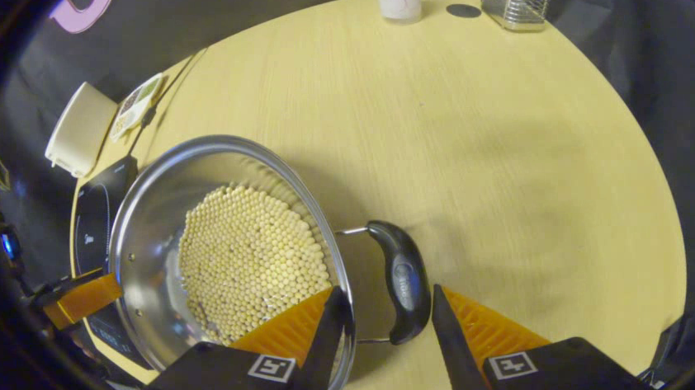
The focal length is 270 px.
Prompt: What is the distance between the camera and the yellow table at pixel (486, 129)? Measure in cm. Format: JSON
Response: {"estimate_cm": 19.8}

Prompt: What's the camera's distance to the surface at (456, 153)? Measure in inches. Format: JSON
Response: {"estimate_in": 7.8}

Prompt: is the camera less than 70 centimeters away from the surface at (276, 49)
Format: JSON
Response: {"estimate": true}

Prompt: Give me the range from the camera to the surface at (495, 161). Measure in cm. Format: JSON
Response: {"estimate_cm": 18.7}

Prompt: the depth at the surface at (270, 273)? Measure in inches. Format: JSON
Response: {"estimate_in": 8.0}

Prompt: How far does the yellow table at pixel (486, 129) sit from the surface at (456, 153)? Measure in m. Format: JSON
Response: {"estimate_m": 0.041}

